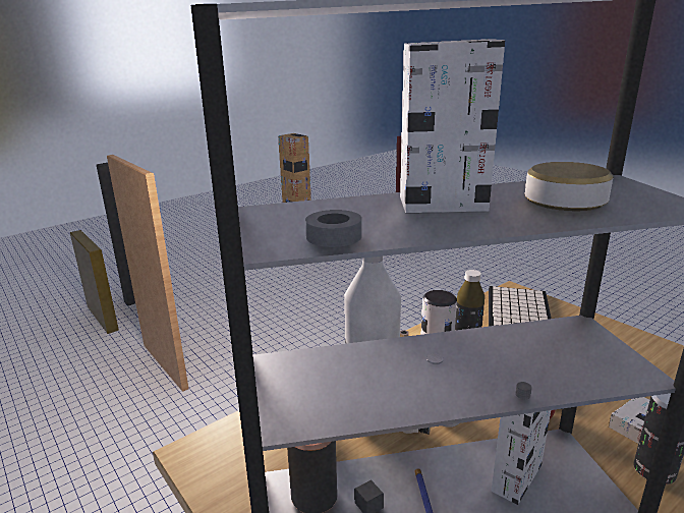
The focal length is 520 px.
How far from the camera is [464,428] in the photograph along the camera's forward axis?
0.888 m

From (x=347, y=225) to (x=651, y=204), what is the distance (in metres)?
0.343

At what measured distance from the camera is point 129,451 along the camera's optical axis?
6.561ft

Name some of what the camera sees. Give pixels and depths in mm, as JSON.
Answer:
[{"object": "can", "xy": [568, 185], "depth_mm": 565}, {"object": "bottle", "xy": [470, 302], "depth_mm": 1063}]

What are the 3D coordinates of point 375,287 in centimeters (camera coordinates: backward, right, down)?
(-78.7, 4.8, 4.6)

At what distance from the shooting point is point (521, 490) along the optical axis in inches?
28.94

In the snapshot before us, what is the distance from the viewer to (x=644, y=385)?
643 mm

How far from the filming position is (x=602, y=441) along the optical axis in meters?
0.861

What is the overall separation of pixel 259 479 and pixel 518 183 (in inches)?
18.50

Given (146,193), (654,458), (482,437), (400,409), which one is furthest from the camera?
(146,193)

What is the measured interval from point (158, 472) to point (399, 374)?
1.592 meters

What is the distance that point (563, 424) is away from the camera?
2.853ft

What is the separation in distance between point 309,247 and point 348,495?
434 mm

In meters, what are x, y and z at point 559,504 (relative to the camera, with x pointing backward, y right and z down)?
(-0.742, 0.296, 0.339)

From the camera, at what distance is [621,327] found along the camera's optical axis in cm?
117.7

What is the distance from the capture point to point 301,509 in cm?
71.7

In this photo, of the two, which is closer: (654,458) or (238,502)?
(654,458)

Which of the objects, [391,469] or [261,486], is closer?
[261,486]
